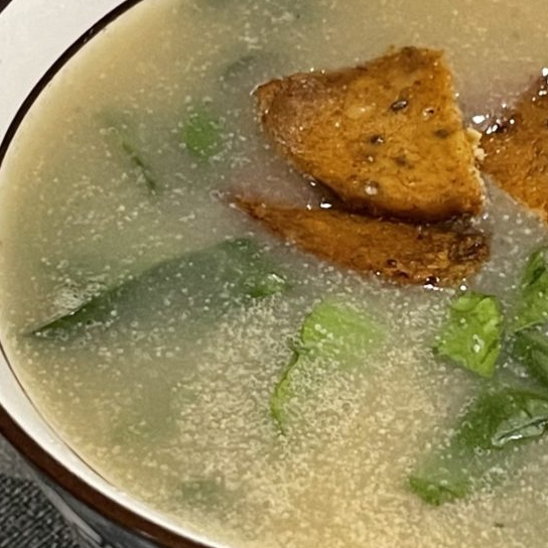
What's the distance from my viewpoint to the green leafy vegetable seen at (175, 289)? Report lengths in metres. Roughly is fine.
0.38 metres

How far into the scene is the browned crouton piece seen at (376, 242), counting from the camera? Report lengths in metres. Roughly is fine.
0.39 metres

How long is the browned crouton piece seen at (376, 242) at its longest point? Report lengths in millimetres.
38 millimetres

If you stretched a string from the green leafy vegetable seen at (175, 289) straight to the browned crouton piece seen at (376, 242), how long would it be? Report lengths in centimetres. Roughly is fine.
3 centimetres

